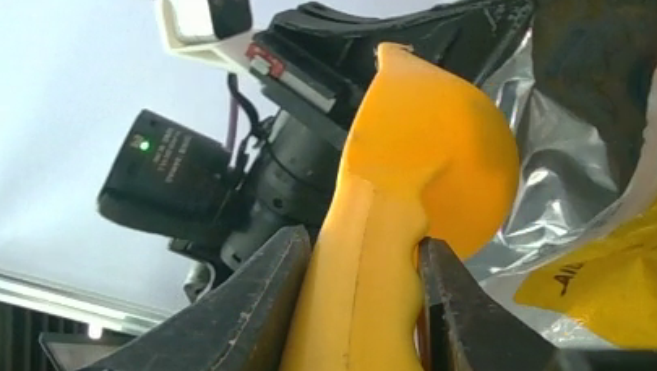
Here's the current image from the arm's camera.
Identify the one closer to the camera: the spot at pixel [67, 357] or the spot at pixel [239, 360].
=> the spot at pixel [239, 360]
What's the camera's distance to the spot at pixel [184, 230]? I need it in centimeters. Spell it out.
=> thirty-eight centimetres
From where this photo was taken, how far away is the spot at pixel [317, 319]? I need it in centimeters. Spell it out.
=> eleven centimetres
